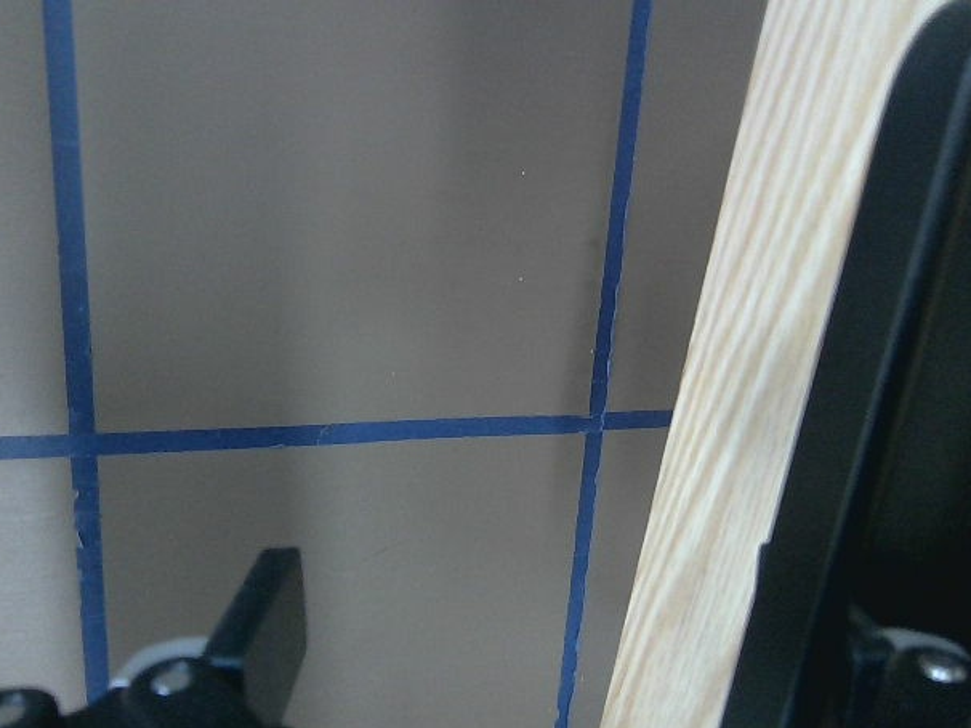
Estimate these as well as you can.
Sideways distance, fingertips to the handle at pixel [846, 417]? Answer in centimetres. right 4.2
Estimate how far from the lens the handle at pixel [846, 417] is. Answer in centimetres. Just the number. 10.6
